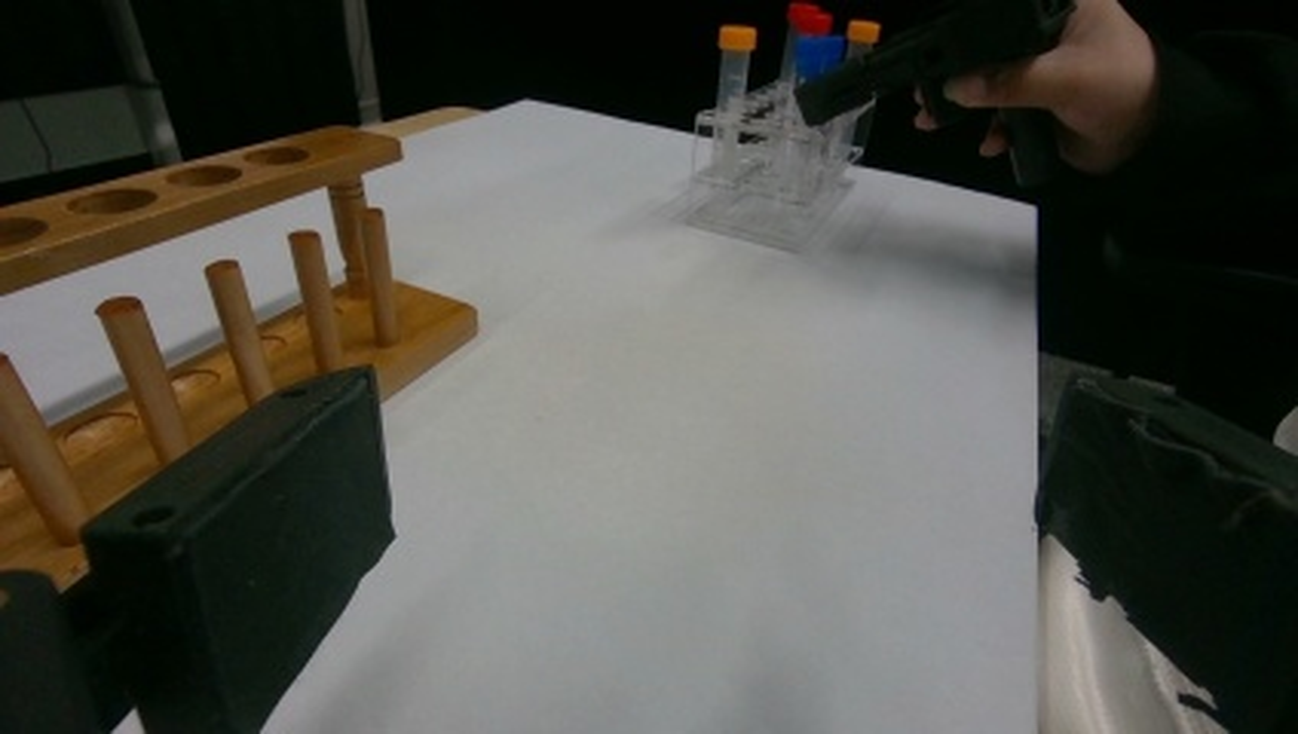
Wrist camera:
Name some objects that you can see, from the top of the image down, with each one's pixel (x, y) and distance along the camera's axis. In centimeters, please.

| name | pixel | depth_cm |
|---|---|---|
| blue-capped test tube | [736, 41] | 38.9 |
| clear plastic tube rack | [763, 175] | 43.1 |
| wooden test tube rack | [399, 328] | 27.6 |

